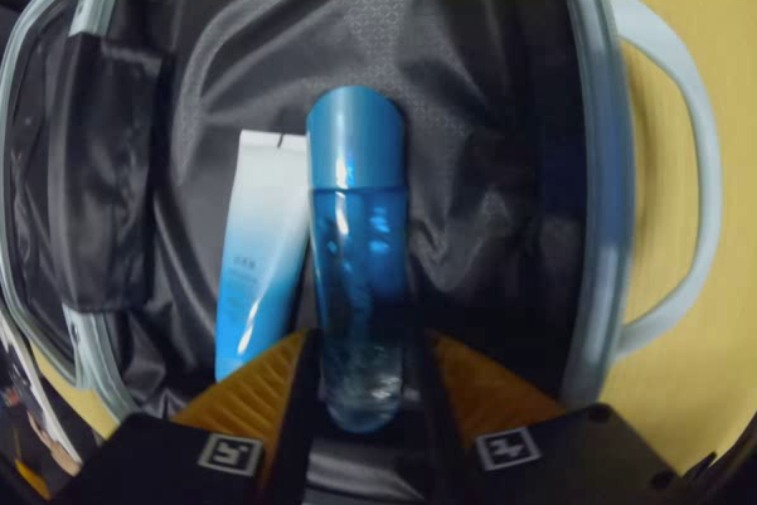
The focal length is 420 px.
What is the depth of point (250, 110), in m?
0.195
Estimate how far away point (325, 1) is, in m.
0.180
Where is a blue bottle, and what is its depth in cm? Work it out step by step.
Location: (355, 232)
Edges: (311, 261), (407, 258)
Span in the image = sqrt((407 - 311)**2 + (261 - 258)**2) = 96 px
Real span ~ 3.4 cm
Depth = focal length * real span / span in the image = 420 * 3.4 / 96 = 14.9 cm
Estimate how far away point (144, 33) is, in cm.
21.8
